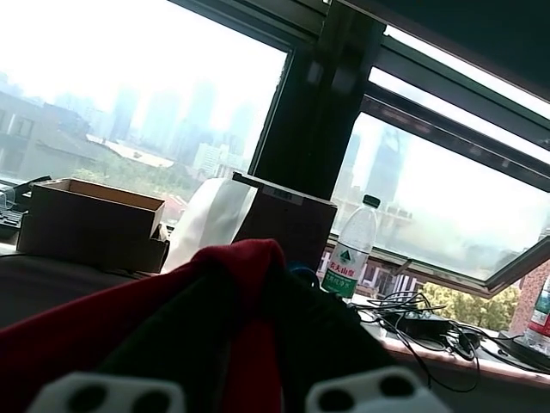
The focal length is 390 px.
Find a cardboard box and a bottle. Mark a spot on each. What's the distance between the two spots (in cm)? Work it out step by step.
Cardboard box: at (90, 224), depth ≈ 59.6 cm
Bottle: at (350, 249), depth ≈ 78.9 cm
Difference across the image ≈ 43.9 cm
Depth difference = 78.9 - 59.6 = 19.3 cm
Distance = sqrt(difference across the image^2 + depth difference^2) = sqrt(43.9^2 + 19.3^2) = 48.0 cm
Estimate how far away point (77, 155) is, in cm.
92.4
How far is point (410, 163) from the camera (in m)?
1.113
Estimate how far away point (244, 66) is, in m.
0.953
